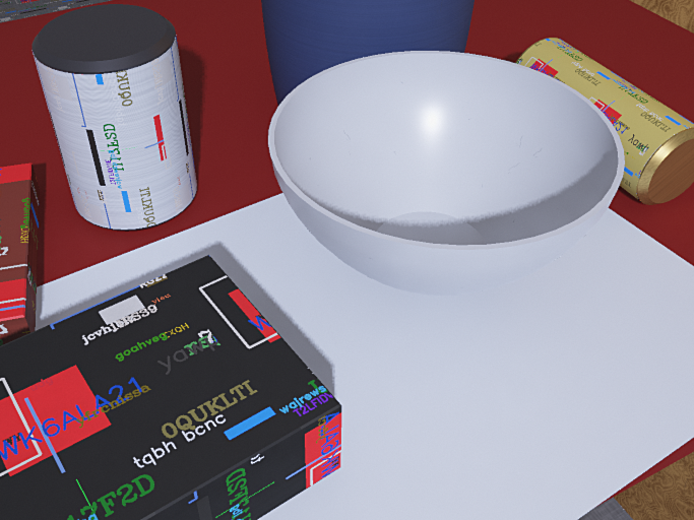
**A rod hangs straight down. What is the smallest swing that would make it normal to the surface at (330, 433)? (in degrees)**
90 degrees

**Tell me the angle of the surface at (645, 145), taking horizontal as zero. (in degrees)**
50 degrees

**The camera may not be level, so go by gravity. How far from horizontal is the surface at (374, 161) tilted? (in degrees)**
50 degrees

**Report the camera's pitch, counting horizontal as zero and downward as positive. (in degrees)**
43 degrees

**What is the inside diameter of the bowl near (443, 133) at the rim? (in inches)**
6.7 inches

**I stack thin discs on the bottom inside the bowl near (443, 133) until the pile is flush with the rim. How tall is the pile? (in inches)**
3.0 inches

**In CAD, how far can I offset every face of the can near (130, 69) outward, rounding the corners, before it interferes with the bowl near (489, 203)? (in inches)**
2.3 inches

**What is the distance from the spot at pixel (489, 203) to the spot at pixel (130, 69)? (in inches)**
8.4 inches

